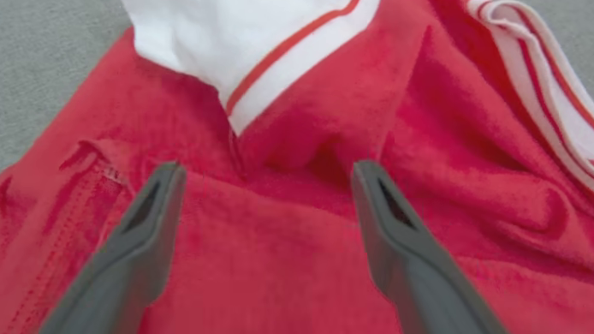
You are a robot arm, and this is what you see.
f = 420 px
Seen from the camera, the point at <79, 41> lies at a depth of 20.8 cm.
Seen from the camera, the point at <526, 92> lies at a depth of 16.2 cm.
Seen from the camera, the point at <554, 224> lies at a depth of 16.0 cm.
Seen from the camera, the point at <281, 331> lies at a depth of 14.1 cm.
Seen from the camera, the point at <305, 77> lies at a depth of 13.2 cm.
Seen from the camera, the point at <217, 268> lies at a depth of 14.8 cm.
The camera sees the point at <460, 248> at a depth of 16.5 cm.
